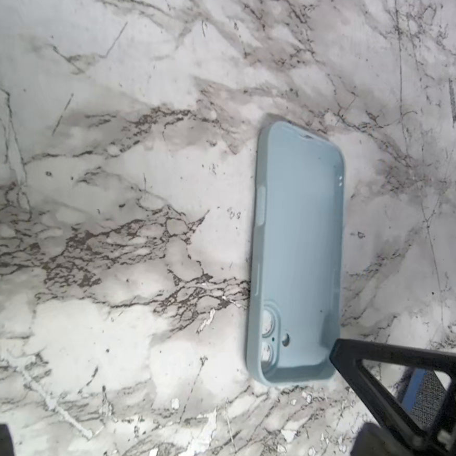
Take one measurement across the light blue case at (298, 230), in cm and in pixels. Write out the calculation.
Real span ≈ 15.7 cm
Endpoints: (290, 383), (304, 130)
Span in pixels = √((304 − 290)² + (383 − 130)²) = 253 px
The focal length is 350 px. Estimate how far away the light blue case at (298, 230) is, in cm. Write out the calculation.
Depth = focal length × real span ÷ span in pixels = 350 × 15.7 ÷ 253 = 21.7 cm
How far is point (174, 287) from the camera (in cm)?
18.4
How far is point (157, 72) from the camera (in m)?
0.185
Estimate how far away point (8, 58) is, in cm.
14.9
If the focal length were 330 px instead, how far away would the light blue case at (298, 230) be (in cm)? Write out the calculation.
Depth = focal length × real span ÷ span in pixels = 330 × 15.7 ÷ 253 = 20.5 cm
